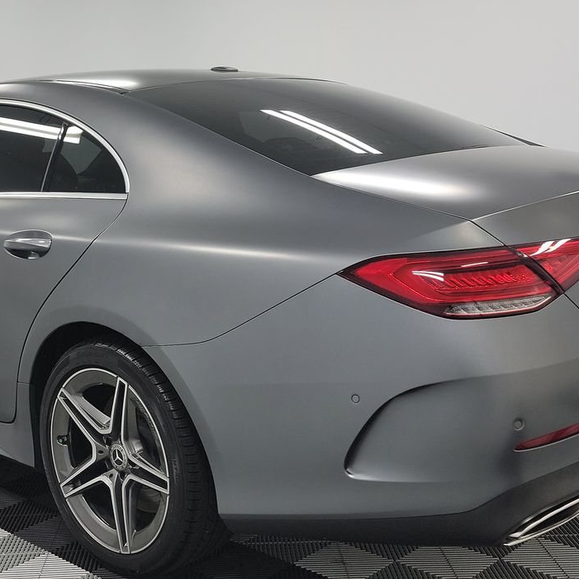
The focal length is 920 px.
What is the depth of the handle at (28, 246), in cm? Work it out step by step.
Endpoints: (3, 243), (52, 243)
Physical size ≈ 13.7 cm
Size in pixels = 52 - 3 = 49 px
Depth = focal length · physical size / size in pixels = 920 · 13.7 / 49 = 257.2 cm
